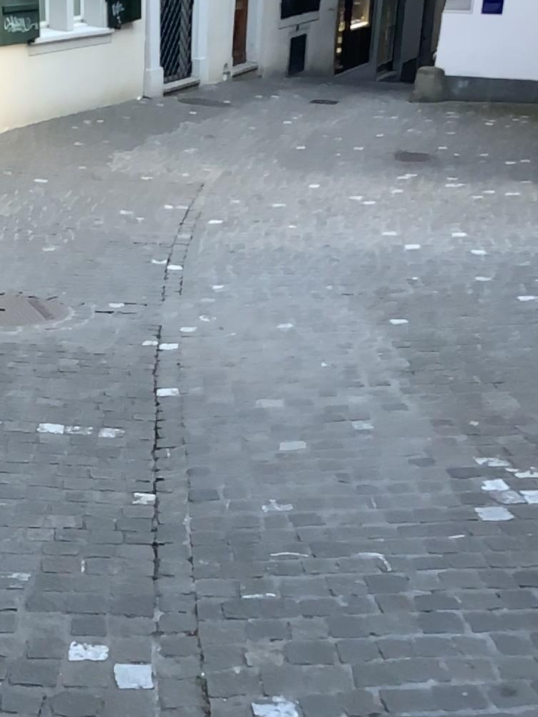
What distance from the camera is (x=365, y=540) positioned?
10.5ft

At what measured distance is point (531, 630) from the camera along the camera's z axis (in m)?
2.68

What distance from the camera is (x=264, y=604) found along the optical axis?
280 centimetres

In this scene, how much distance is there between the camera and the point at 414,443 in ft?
13.1

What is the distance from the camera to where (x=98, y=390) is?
450 centimetres

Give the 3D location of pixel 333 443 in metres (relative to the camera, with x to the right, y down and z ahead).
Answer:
(0.22, 0.30, 3.98)

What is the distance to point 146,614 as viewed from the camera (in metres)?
2.72

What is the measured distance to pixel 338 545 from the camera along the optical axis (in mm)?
3164

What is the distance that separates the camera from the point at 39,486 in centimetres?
347

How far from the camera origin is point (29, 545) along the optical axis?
3.05m
